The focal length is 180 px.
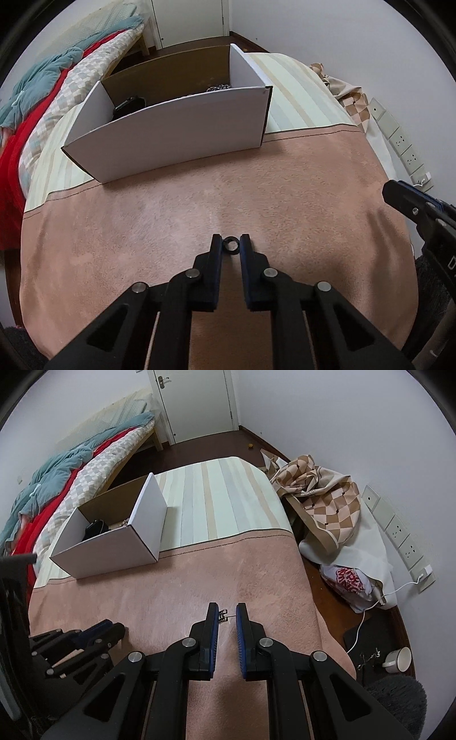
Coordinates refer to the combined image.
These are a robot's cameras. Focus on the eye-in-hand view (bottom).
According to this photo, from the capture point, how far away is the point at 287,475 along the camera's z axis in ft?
1.84

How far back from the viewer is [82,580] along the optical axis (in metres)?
0.22

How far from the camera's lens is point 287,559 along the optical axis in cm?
19.4

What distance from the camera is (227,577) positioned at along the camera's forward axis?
0.19 meters

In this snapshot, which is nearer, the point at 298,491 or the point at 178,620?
the point at 178,620

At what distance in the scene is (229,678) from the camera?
133mm

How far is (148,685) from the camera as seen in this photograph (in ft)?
0.19

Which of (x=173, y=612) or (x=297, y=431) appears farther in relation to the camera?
(x=297, y=431)

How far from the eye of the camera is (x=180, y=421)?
62.70 inches

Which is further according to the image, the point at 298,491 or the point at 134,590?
the point at 298,491

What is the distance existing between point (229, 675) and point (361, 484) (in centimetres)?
77.9

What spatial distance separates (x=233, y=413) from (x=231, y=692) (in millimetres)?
2515

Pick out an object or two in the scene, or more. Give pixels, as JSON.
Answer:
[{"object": "small silvery earring", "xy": [223, 615]}]

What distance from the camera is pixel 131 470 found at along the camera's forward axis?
1.56 meters

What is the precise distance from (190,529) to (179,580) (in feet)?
0.26

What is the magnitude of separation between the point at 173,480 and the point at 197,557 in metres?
0.22

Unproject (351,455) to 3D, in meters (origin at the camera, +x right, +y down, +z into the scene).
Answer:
(0.513, -0.447, 0.484)

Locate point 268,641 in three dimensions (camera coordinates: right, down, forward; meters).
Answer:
(0.020, 0.037, 0.076)
